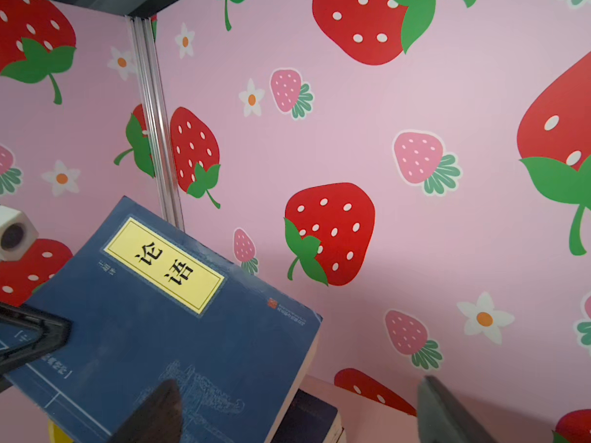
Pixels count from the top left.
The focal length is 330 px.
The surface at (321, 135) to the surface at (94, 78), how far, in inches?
19.4
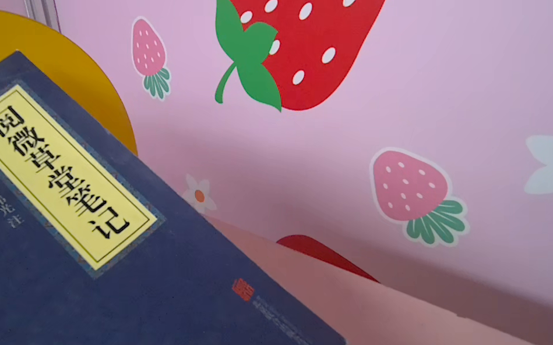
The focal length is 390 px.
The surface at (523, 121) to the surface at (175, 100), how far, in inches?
14.3
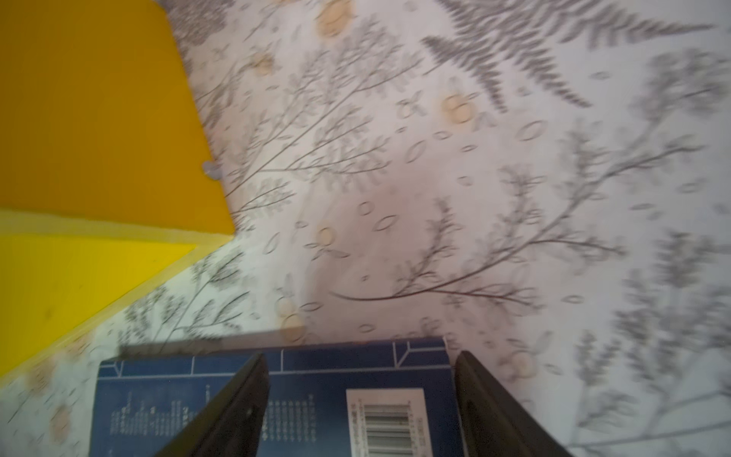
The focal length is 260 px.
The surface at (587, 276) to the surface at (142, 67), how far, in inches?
8.3
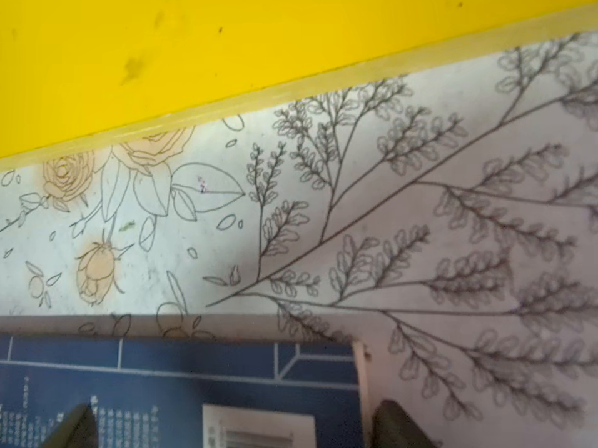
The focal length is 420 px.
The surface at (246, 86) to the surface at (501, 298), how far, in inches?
2.9
